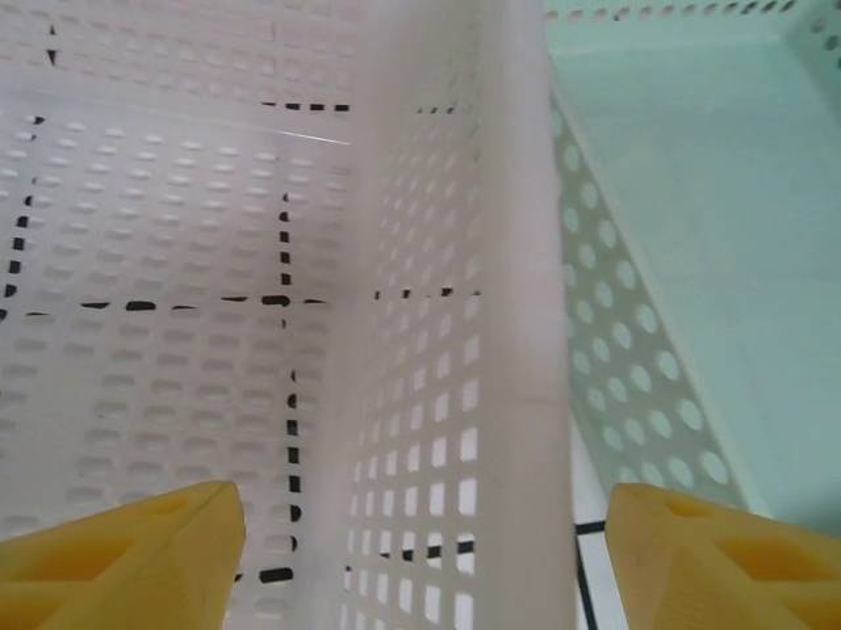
<question>Counting pixel columns from the left edge, does the teal basket located at [699, 110] come before the middle column?</question>
<answer>No</answer>
<question>Suppose the teal basket located at [699, 110] gets flicked horizontally so it leaves the picture as soon as possible. Does it go right or left?</question>
<answer>Right</answer>
